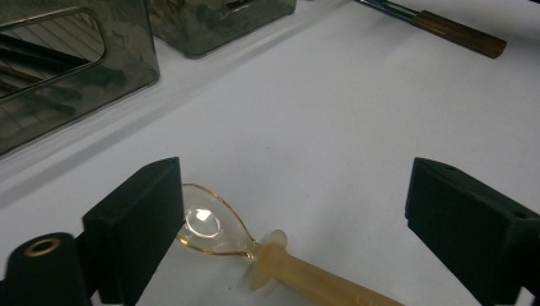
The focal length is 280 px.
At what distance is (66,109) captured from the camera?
16.2 cm

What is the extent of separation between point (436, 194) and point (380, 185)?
0.306 feet

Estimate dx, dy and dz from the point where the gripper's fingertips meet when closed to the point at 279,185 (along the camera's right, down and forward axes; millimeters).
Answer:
(-4, 11, 48)

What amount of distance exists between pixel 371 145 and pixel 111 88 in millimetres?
177

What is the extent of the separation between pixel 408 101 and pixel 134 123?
210 mm

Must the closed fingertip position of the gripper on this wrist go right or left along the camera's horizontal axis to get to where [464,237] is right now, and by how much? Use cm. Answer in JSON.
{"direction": "right", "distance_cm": 4.0}

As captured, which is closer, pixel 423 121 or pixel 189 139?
pixel 189 139

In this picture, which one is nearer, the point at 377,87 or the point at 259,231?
the point at 259,231

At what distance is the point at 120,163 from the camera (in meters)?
0.158

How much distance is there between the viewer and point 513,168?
19.3 cm

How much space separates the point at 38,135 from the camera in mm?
158

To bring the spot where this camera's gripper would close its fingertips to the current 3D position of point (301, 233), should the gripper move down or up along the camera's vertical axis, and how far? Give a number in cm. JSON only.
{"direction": "down", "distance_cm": 3.5}

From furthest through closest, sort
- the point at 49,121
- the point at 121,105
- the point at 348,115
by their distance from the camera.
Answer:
the point at 348,115
the point at 121,105
the point at 49,121

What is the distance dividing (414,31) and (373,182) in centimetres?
23.5

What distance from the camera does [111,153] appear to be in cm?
16.2

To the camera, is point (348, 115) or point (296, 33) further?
point (296, 33)

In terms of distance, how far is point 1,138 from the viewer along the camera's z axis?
14.4 cm

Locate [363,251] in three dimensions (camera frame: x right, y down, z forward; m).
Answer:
(0.048, 0.051, 0.142)

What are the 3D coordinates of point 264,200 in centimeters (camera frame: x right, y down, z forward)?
(-0.3, 2.6, 15.5)

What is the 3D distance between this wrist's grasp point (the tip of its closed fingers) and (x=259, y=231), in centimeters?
4.6

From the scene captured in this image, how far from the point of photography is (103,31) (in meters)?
0.154

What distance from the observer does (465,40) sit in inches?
11.74

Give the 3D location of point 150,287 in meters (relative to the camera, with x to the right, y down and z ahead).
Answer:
(-0.052, 0.059, 0.120)

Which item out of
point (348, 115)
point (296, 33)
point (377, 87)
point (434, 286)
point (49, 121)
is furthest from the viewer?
point (296, 33)

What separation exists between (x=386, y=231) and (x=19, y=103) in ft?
0.673

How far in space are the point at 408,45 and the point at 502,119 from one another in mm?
117

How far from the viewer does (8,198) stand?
137mm
